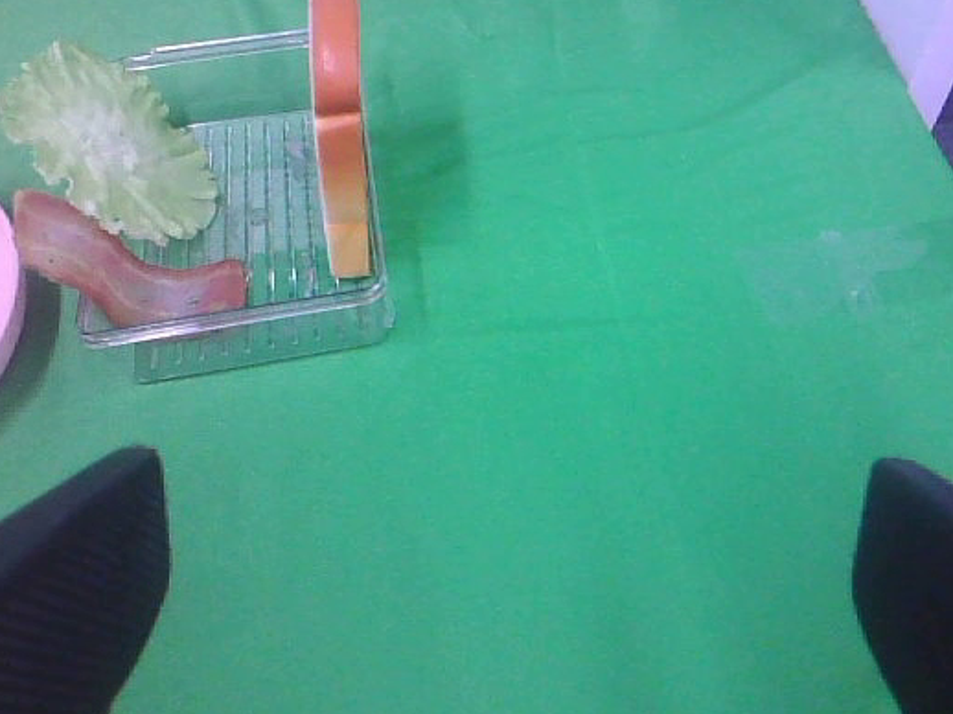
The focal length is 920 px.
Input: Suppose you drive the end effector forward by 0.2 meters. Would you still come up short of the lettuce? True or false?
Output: True.
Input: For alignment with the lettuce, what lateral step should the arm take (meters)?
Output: 0.205 meters left.
